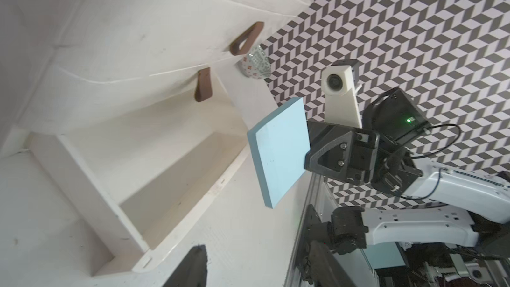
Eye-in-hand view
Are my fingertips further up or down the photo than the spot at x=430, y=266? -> up
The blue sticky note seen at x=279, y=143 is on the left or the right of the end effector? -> right
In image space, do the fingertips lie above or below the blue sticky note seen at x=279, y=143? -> below
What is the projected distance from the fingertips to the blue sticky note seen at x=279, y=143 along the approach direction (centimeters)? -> 11.4
